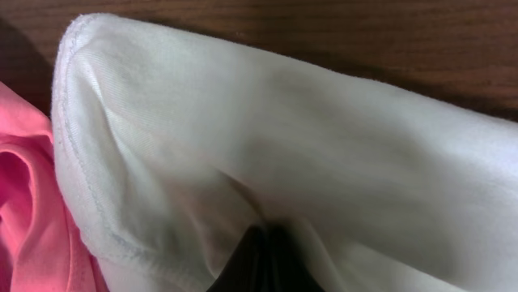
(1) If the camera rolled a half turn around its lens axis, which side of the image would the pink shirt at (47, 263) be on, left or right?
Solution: right
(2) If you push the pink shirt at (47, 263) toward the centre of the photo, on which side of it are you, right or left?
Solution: left
